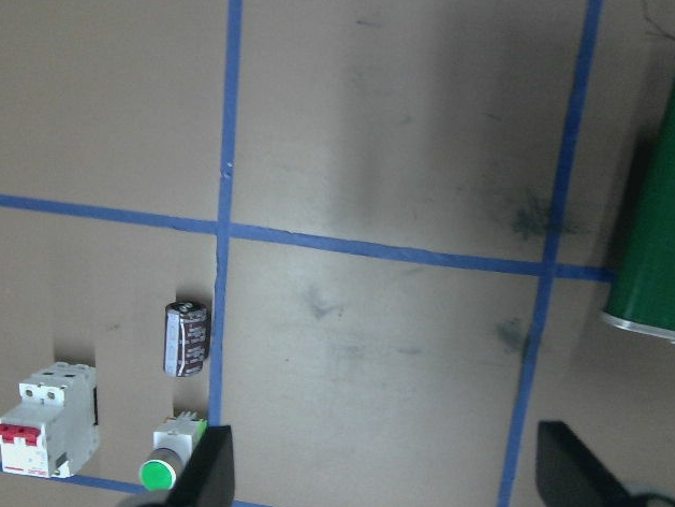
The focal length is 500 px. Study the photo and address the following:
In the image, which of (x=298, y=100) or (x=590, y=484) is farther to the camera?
(x=298, y=100)

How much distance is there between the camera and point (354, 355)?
38.8 centimetres

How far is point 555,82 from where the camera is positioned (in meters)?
0.333

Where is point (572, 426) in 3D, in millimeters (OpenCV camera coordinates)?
(182, 135, 382)

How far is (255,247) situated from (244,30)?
0.507ft

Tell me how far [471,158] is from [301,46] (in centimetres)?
14.3

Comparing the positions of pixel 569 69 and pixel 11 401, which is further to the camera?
pixel 11 401

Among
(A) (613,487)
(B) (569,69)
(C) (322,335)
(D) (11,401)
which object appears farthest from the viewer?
(D) (11,401)

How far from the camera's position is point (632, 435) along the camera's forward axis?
378 millimetres

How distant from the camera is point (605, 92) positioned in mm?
331

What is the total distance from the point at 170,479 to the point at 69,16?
0.350m

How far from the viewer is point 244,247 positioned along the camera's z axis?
37.9 cm

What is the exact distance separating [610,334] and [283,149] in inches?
10.86

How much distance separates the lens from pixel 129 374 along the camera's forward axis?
0.411m

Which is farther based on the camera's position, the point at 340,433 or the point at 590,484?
the point at 340,433

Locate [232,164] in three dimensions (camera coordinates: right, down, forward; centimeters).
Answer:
(-7.8, -6.5, 36.8)

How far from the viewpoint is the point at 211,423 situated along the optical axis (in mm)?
412

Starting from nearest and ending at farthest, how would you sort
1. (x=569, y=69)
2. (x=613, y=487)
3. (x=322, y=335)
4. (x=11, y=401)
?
(x=613, y=487), (x=569, y=69), (x=322, y=335), (x=11, y=401)

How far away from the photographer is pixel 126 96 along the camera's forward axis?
0.366 metres

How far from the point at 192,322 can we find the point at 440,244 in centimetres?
19.5

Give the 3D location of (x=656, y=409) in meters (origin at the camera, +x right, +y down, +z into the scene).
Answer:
(0.242, 0.119, 0.373)

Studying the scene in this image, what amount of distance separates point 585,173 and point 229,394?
1.042 feet

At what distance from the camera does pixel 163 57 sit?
14.07 inches
